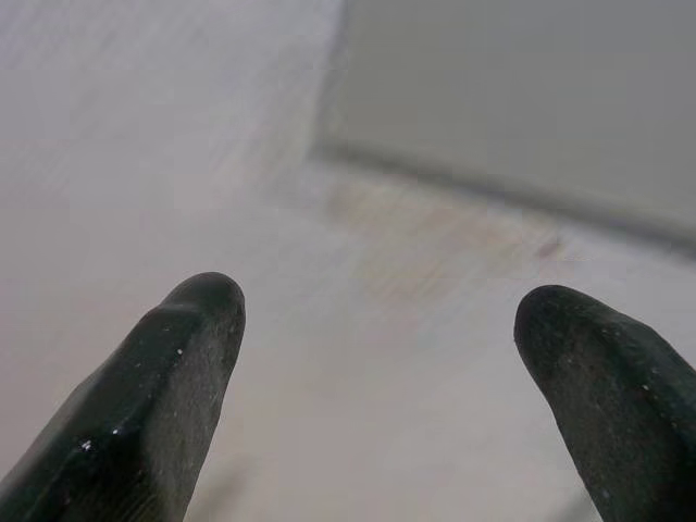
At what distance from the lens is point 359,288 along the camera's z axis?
0.186m

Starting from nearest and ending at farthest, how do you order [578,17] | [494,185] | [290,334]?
1. [578,17]
2. [494,185]
3. [290,334]

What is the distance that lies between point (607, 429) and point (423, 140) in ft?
0.359

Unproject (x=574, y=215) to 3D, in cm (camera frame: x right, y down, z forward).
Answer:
(8.3, -1.7, 16.6)

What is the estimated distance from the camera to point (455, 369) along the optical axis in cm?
20.5

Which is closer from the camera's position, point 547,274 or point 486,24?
point 486,24

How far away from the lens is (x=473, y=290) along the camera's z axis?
0.185 meters

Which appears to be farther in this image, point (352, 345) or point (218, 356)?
point (352, 345)

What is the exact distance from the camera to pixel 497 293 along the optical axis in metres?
0.185

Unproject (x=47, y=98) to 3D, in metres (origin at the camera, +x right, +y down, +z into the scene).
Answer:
(-0.106, -0.056, 0.150)

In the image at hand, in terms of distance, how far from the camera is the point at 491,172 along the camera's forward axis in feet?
0.523

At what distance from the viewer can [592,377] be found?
0.075 m

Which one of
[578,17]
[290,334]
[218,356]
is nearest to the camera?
[218,356]

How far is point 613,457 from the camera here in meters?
0.070

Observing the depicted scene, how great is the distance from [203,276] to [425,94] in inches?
3.78

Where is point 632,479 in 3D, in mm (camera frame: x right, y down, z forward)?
(41, 33, 66)

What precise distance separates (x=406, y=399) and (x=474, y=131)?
5.12 inches

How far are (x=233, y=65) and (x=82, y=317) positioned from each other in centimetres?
13.2

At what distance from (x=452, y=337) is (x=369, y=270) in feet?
0.166

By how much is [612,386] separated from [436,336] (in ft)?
0.419

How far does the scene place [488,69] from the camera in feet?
0.467

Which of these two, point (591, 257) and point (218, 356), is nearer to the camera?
point (218, 356)

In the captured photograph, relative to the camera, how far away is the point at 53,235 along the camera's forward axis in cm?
17.7
